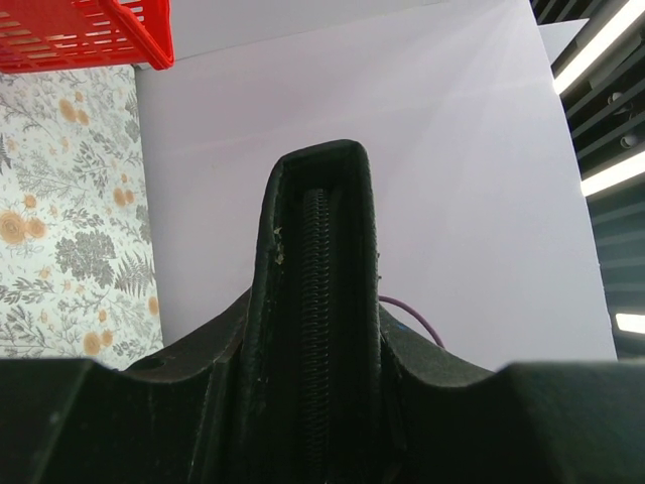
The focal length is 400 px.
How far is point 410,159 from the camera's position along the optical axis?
2.888 feet

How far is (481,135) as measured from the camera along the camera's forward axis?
86.4cm

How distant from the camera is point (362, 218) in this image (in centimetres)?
9.5

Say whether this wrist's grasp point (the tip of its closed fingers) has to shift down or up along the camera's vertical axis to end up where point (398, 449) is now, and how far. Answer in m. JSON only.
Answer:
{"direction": "down", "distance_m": 0.019}

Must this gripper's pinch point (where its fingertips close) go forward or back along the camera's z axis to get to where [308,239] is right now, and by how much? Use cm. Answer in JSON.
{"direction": "back", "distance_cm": 5.4}

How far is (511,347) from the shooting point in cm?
81.0

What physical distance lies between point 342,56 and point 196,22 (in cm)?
34.2

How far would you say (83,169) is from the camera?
2.280ft

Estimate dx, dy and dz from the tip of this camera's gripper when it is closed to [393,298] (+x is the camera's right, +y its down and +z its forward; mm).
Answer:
(171, 97, 701)

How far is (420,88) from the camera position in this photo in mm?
897

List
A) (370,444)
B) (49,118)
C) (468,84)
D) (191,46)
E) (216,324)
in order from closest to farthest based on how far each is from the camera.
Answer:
1. (370,444)
2. (216,324)
3. (49,118)
4. (468,84)
5. (191,46)

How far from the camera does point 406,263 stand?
0.856 m

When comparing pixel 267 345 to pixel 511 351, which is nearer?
pixel 267 345

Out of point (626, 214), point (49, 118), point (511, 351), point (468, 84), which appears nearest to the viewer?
point (49, 118)

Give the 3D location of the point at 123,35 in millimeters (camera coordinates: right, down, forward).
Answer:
(-236, -259, 482)

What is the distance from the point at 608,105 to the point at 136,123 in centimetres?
262.4

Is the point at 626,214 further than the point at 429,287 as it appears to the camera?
Yes

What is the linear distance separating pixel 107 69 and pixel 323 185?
3.045 ft

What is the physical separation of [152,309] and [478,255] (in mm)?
703

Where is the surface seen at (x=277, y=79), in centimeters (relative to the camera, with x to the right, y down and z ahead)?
(-8.9, -40.2, 95.3)

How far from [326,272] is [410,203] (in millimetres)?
811

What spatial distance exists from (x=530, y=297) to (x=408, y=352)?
0.852 metres

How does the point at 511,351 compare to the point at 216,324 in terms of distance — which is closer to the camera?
the point at 216,324

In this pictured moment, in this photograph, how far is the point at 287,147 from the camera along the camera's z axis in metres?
0.925

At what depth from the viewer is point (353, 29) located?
940mm

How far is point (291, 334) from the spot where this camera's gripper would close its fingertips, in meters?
0.063

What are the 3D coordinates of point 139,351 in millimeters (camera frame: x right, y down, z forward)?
(-341, 206, 765)
